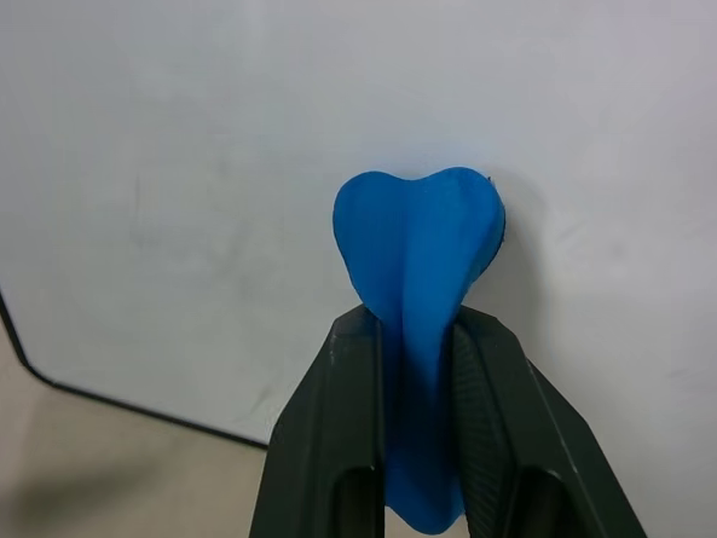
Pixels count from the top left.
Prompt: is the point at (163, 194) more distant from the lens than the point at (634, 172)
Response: Yep.

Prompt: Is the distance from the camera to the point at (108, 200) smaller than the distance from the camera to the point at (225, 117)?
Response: Nope.

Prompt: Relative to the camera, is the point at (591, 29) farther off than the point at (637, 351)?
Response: Nope.

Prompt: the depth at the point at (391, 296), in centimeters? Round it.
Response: 9 cm.

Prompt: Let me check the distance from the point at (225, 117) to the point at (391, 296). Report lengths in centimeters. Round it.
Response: 6 cm.

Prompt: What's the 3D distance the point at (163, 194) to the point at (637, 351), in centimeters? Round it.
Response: 12 cm.

